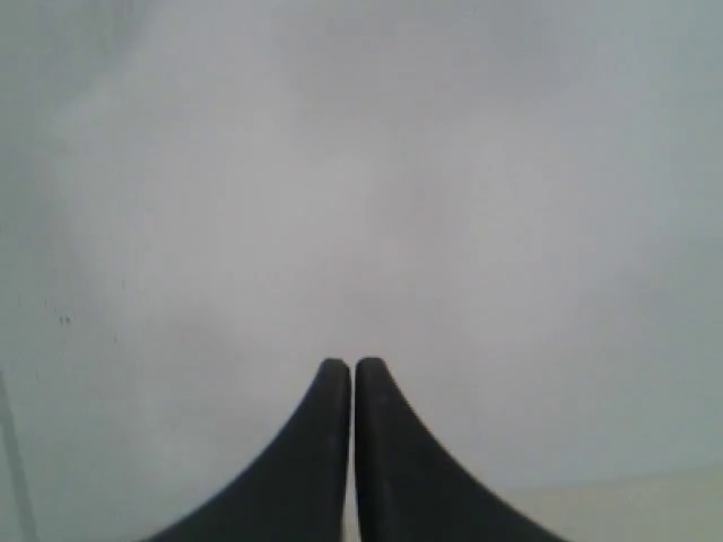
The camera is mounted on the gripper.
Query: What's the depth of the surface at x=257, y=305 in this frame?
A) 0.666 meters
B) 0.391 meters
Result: A) 0.666 meters
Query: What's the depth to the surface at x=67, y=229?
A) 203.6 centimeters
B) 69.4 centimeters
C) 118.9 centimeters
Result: B) 69.4 centimeters
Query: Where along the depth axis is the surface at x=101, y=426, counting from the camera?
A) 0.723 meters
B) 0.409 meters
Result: A) 0.723 meters
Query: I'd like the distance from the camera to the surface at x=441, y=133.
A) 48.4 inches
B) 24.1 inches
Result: B) 24.1 inches
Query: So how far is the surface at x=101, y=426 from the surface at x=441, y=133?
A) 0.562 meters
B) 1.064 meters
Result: A) 0.562 meters
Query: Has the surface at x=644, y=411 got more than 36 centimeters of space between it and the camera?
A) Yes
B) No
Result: A) Yes
